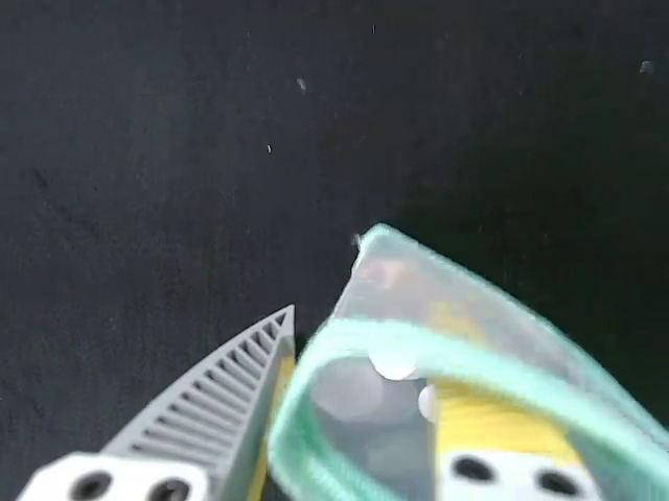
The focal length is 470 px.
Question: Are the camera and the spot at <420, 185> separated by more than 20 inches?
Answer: no

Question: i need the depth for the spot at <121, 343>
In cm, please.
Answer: Maybe 28.0 centimetres.

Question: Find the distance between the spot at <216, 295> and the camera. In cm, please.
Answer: Roughly 28.3 centimetres.

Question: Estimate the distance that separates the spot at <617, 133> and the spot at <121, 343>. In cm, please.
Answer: About 33.0 centimetres.

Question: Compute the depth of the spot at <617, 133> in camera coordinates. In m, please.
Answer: Around 0.301 metres.

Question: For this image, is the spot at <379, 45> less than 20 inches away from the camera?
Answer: yes

